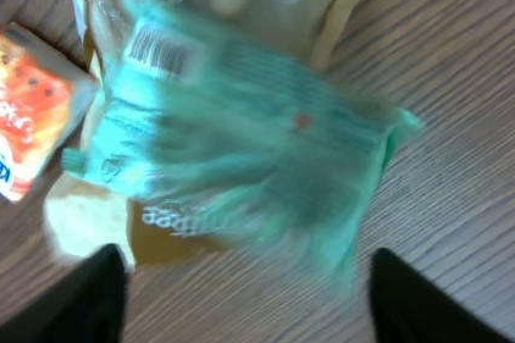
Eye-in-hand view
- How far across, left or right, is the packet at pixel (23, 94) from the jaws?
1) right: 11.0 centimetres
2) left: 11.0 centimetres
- 2
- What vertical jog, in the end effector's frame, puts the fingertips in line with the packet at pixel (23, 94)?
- up: 0.6 centimetres
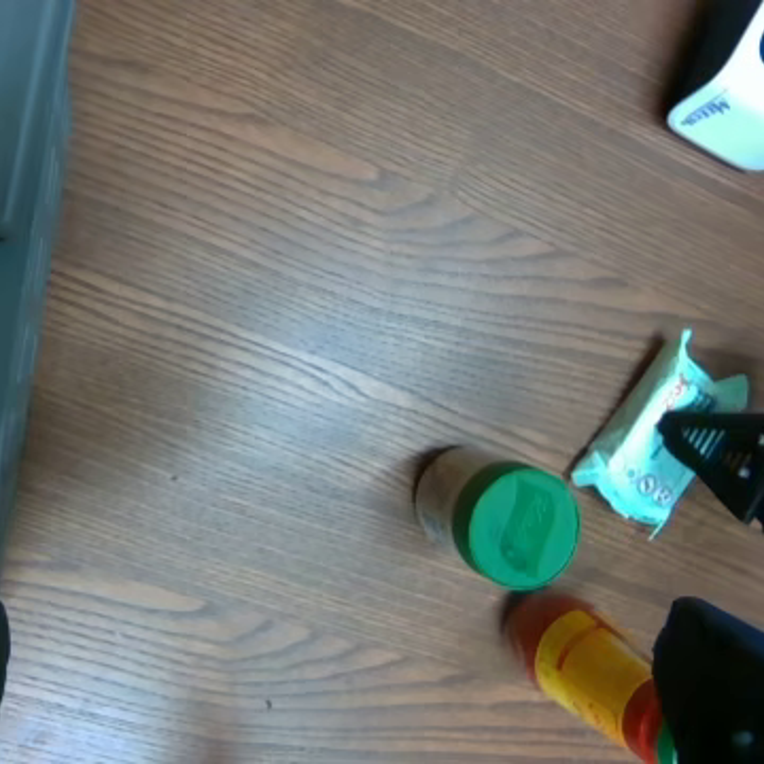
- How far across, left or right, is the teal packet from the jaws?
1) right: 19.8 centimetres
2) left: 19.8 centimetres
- 1
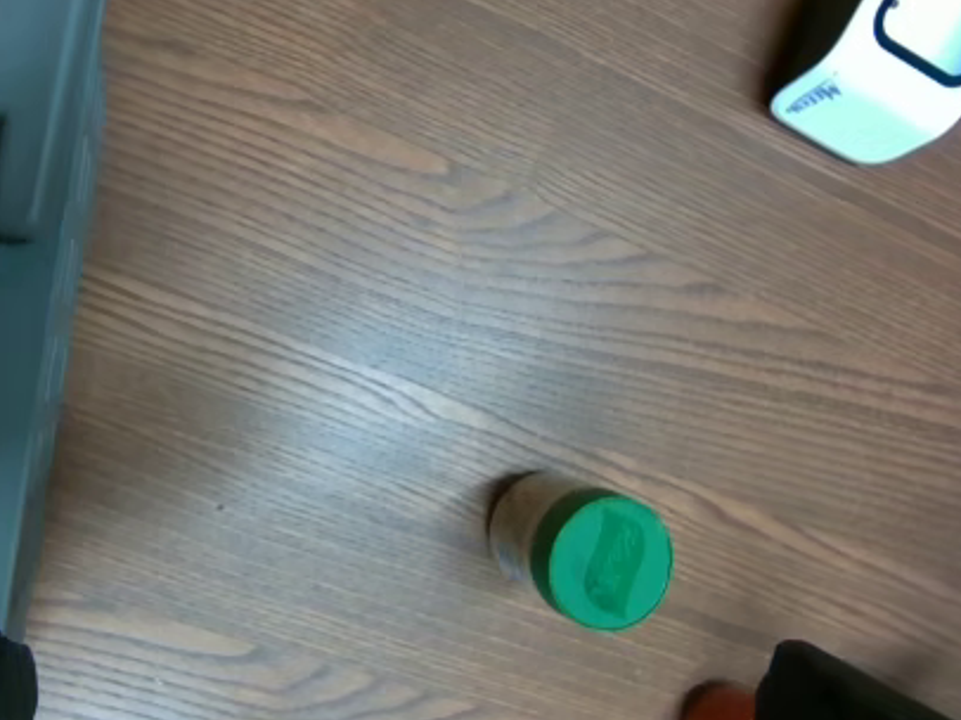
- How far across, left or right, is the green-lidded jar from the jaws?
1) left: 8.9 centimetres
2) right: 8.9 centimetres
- 2
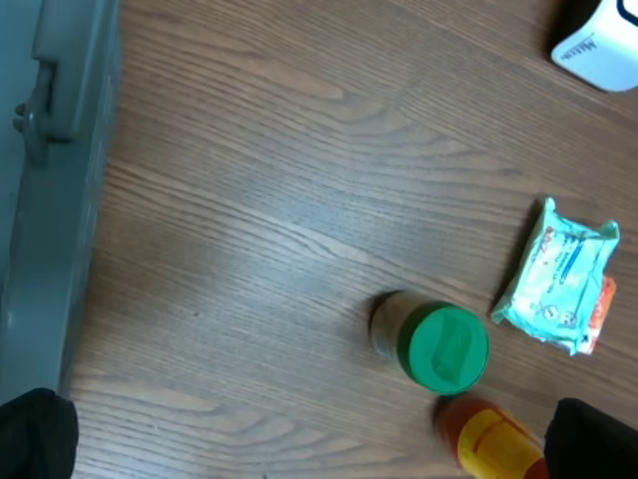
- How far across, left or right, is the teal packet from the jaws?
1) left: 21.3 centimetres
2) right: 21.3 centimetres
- 2
